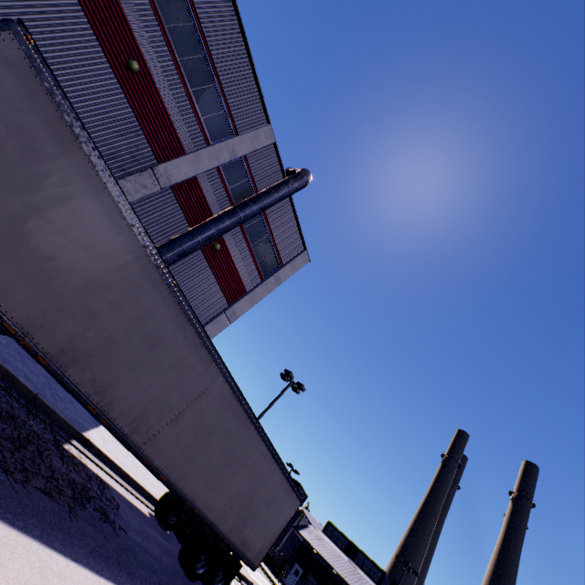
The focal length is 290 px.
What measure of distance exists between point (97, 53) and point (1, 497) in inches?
548

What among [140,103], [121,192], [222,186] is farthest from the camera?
[222,186]

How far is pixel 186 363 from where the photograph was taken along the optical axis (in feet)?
24.0

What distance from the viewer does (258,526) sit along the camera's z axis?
1018 centimetres

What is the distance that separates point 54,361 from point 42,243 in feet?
7.09

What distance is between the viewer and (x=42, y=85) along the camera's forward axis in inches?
187

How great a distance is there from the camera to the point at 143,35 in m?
11.7

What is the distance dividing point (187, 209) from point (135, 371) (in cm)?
993

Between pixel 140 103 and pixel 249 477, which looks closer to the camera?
pixel 249 477

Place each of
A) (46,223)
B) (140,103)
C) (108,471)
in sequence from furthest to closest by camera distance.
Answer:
(140,103) → (108,471) → (46,223)

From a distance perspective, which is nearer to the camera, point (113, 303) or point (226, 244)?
point (113, 303)

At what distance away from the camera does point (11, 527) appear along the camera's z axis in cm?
387

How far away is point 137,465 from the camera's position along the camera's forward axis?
484 inches

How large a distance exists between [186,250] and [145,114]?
233 inches

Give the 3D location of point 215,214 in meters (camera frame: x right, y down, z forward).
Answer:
(-4.07, -4.12, 15.43)

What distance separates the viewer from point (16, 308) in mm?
4953

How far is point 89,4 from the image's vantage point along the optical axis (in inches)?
411

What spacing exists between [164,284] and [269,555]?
46338 mm

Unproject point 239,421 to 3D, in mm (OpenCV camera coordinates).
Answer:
(-1608, 3890, 8797)

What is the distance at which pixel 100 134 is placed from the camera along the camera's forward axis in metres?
11.4

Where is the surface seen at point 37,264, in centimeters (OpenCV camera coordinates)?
(-440, -48, 504)

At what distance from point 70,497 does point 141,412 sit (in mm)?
1891

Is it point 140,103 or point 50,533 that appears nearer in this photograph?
point 50,533
